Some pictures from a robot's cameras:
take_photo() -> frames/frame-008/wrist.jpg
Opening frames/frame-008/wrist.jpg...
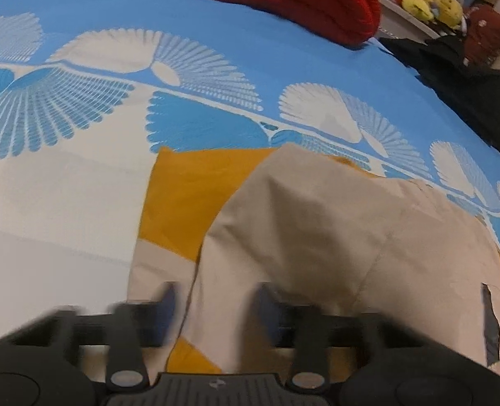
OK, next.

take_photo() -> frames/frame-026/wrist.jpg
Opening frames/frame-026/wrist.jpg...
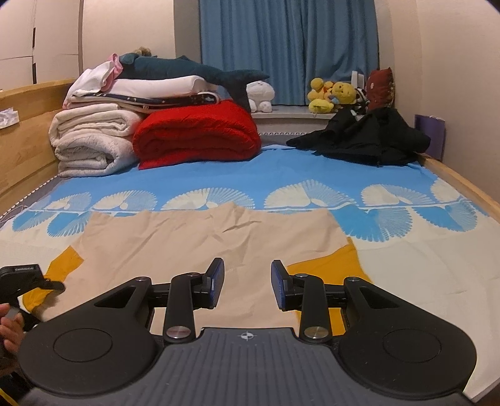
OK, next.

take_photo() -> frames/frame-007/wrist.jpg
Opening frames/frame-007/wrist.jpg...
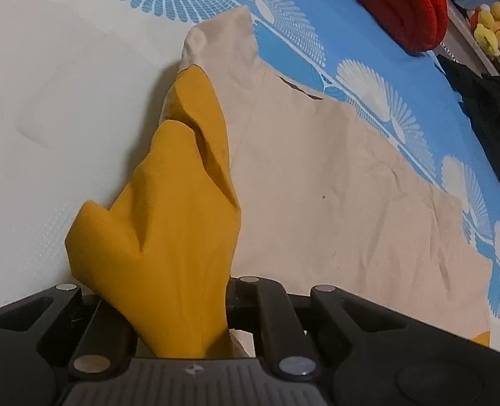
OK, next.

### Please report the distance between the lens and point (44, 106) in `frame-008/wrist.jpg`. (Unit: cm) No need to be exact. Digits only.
25

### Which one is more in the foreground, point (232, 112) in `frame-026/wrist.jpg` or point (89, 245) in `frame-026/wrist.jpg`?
point (89, 245) in `frame-026/wrist.jpg`

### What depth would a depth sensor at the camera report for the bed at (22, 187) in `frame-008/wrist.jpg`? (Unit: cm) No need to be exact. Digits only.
19

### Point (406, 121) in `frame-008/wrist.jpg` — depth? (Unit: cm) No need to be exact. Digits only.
54

